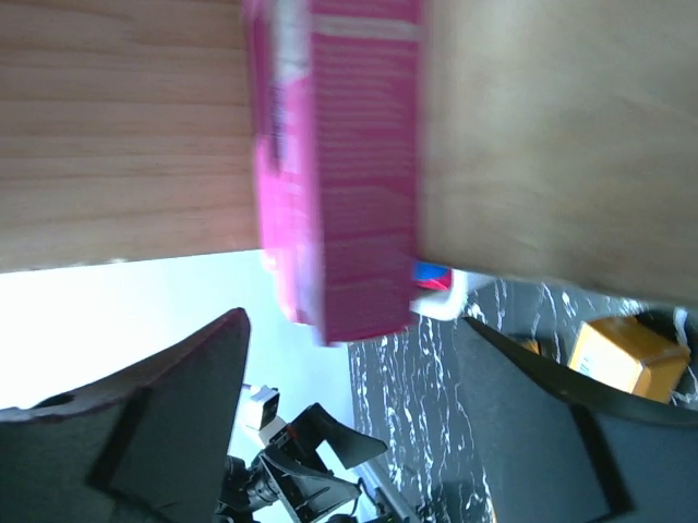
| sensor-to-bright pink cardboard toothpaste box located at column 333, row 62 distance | 11.0 cm |
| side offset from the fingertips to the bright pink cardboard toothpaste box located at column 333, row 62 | left 0.3 cm |
